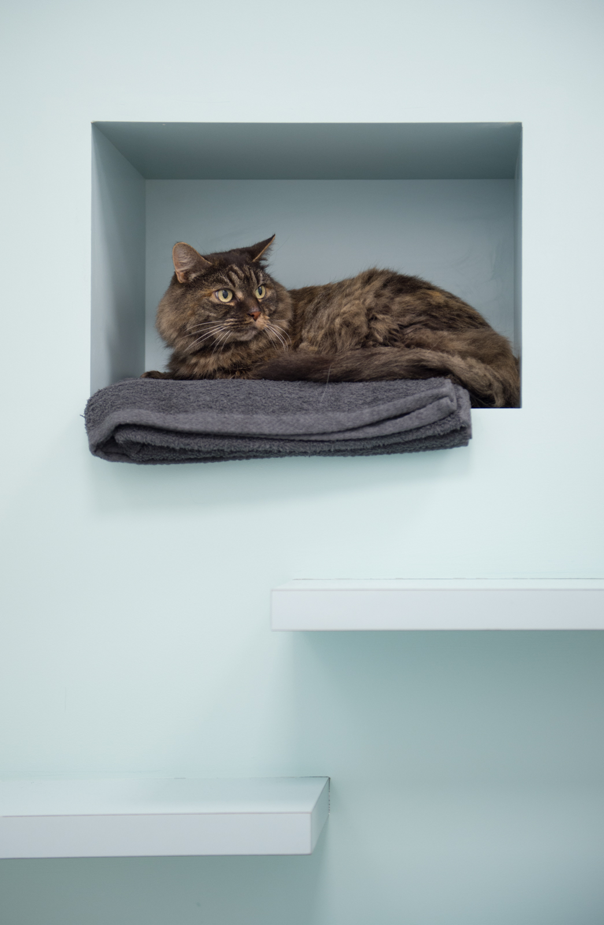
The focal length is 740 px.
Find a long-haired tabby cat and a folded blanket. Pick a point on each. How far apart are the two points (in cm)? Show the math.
Long-haired tabby cat: at (323, 328), depth ~ 101.7 cm
Folded blanket: at (273, 420), depth ~ 85.4 cm
Offset across the image ~ 15.0 cm
Depth offset = 101.7 - 85.4 = 16.3 cm
Distance = sqrt(offset across the image**2 + depth offset**2) = sqrt(15.0**2 + 16.3**2) = 22.2 cm
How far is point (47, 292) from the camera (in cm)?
93.0
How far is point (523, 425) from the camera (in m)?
0.915
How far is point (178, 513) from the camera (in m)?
0.919
